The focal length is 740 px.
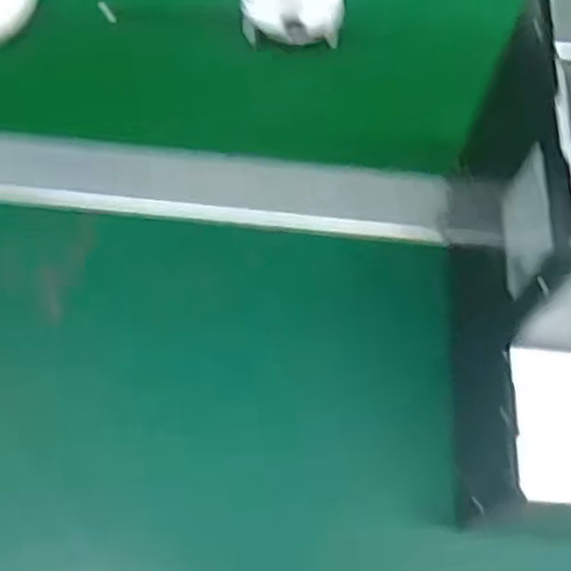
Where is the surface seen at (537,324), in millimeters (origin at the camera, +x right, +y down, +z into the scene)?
(102, 16, 303)

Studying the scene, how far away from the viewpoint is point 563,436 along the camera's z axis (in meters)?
0.267

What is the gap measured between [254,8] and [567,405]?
295mm

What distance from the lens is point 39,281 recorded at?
376 mm

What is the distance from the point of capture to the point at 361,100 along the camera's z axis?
94.8 cm

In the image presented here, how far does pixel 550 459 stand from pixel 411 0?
781mm

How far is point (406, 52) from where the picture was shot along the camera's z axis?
3.049 ft

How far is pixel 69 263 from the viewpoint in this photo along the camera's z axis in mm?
380

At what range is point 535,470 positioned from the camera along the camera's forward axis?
259mm

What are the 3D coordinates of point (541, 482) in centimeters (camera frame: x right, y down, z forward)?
(8.8, 6.8, 25.7)

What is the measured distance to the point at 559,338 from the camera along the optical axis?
0.300 metres

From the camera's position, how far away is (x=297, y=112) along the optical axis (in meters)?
0.814

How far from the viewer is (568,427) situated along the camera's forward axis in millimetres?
270

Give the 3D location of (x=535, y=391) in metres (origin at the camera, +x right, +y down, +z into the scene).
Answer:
(0.091, 0.039, 0.272)
